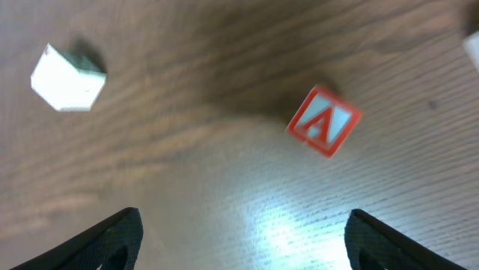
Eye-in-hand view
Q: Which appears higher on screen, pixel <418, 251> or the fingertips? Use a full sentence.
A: The fingertips are higher in the picture.
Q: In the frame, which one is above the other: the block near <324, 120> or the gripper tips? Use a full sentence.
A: In the frame, the block near <324, 120> is above the gripper tips.
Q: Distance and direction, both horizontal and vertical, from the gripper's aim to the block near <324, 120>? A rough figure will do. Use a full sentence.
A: The end effector points straight at the block near <324, 120> after shifting 2 inches to the right and 1 inch up.
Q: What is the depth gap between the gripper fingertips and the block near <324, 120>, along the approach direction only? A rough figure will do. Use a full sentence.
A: The approach depth from the fingertips to the block near <324, 120> is about 2 inches.
